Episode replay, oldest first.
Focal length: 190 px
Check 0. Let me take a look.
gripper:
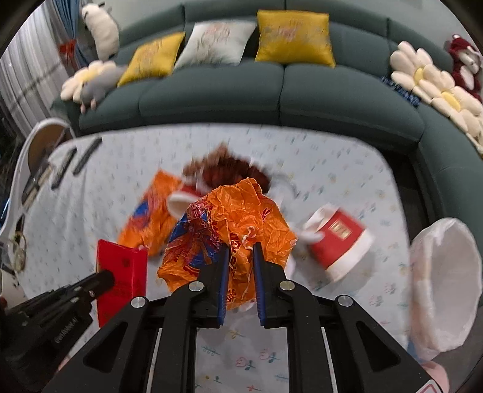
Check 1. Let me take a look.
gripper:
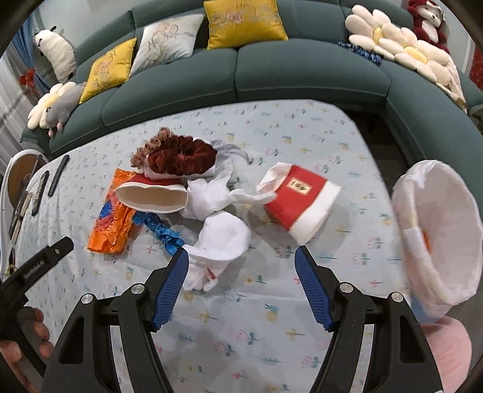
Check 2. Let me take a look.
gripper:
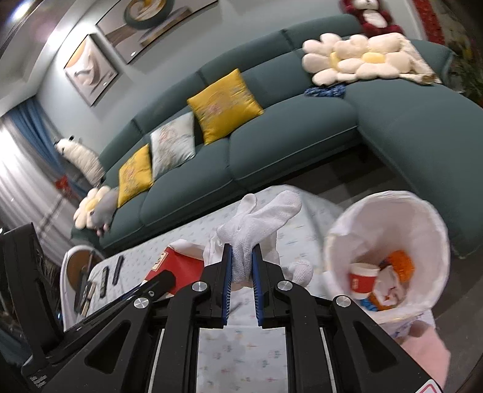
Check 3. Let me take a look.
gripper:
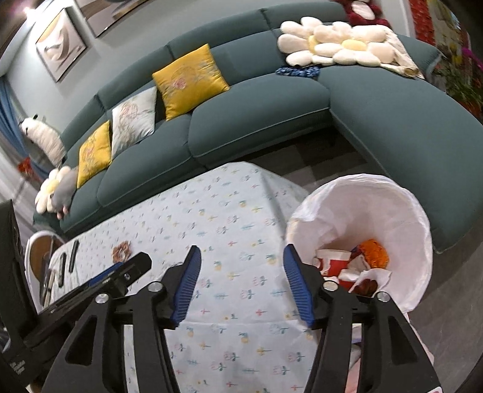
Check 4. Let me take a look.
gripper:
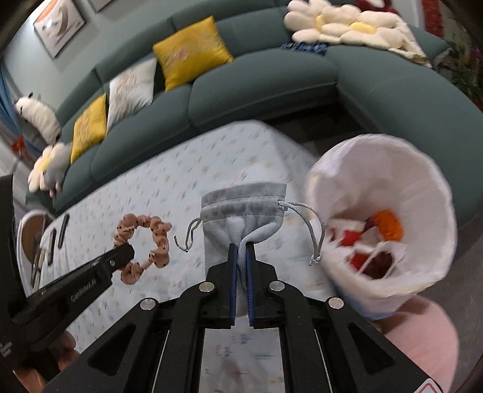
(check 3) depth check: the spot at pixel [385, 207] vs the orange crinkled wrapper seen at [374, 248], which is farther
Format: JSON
{"answer": "orange crinkled wrapper seen at [374, 248]"}

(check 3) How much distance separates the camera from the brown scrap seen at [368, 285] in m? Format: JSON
{"answer_m": 0.303}

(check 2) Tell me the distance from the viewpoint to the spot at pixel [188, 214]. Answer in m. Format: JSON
{"answer_m": 1.079}

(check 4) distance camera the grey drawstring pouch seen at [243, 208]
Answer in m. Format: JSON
{"answer_m": 0.134}

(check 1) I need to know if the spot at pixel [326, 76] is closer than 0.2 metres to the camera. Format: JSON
{"answer": false}

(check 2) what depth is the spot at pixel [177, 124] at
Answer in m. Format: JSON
{"answer_m": 1.254}

